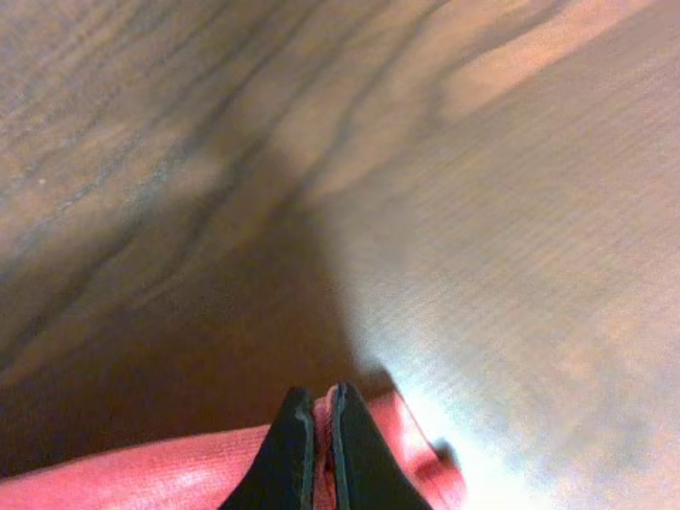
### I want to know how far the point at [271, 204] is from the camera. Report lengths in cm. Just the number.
18.1

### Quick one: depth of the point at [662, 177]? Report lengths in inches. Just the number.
7.8

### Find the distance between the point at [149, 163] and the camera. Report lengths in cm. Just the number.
17.4

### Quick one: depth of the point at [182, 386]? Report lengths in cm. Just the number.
18.6

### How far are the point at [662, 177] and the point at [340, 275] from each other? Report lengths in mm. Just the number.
142

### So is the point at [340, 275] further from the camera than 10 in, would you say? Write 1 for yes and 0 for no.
0

